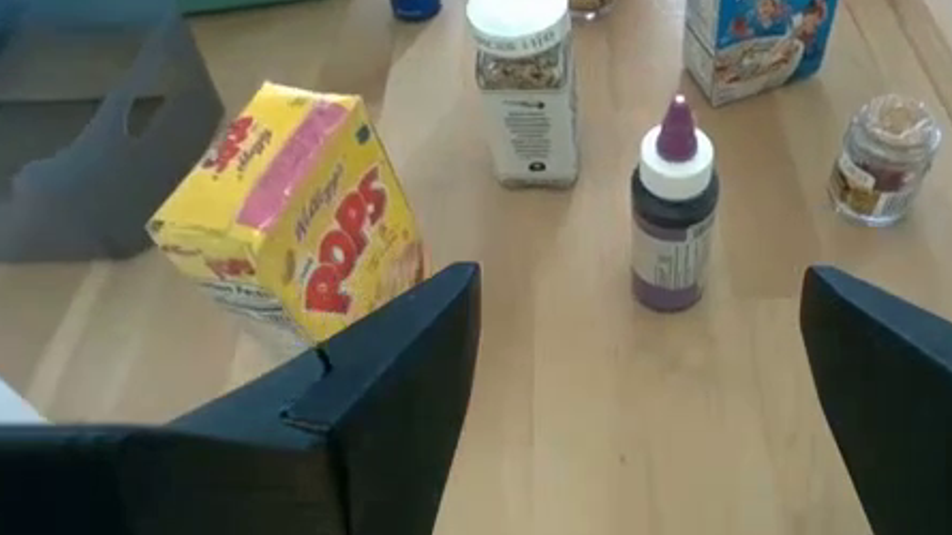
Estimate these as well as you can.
> If we moved the purple bottle instead of the camera, which way sideways would it need to go to be horizontally centred in the photo?
Left
> Does the purple bottle have a width below 60 mm? (Y/N)
Y
> The location of the purple bottle at x=672, y=210: how do I move the yellow box at x=289, y=219 there, using the camera's left/right, up/down and forward/back?
133 mm to the right, 1 mm up, 38 mm forward
